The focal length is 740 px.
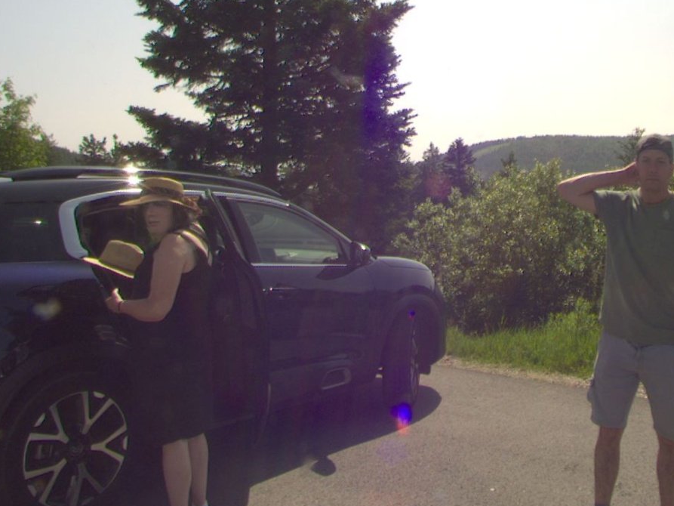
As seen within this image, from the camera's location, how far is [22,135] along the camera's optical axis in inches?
735

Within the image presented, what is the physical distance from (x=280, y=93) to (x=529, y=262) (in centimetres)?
1168

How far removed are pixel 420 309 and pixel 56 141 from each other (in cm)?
1524

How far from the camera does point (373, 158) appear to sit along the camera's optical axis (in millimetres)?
16021

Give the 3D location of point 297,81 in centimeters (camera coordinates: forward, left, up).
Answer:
(1405, 74, 314)

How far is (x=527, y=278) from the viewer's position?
2028cm

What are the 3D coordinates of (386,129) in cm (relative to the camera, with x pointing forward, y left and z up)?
(1473, -98, 237)

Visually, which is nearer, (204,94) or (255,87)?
(255,87)

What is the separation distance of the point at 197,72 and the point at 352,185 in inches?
141

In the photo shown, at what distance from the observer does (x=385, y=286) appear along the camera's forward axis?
556cm

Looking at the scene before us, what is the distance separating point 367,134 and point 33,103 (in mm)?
8916

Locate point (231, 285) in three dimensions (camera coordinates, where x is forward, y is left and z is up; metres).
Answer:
(3.63, 0.49, -0.14)

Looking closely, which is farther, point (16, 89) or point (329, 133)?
point (16, 89)

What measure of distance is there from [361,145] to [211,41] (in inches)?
129

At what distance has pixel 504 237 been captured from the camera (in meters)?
20.4

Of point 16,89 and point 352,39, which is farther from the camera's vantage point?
point 16,89

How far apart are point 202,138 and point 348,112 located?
2.73 meters

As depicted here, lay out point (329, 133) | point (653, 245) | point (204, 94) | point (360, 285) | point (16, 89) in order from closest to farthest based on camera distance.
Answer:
point (653, 245) → point (360, 285) → point (329, 133) → point (204, 94) → point (16, 89)

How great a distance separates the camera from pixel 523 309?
66.6ft

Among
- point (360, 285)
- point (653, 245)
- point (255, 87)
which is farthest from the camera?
point (255, 87)

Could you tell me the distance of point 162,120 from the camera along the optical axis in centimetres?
1398

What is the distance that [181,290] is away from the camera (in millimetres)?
3310

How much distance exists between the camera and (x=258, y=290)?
3583mm
